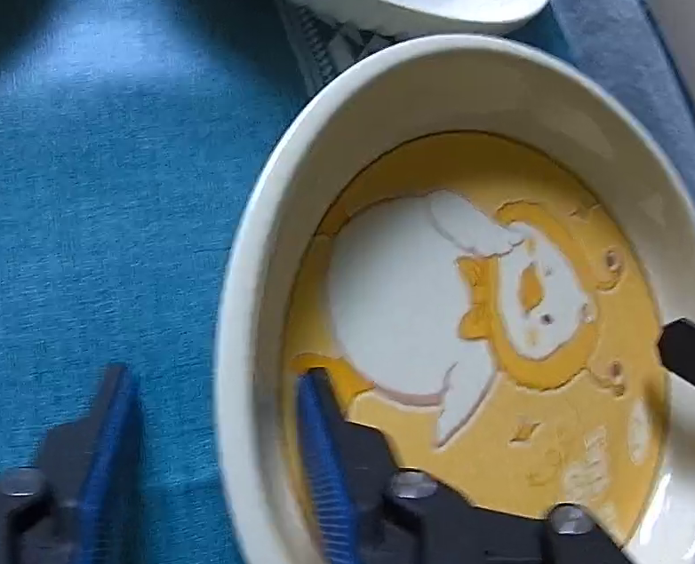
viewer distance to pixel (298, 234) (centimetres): 12.0
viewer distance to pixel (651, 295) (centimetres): 18.0
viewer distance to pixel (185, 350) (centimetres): 12.6
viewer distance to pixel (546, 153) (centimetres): 17.1
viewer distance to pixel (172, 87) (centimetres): 14.3
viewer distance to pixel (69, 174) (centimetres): 12.4
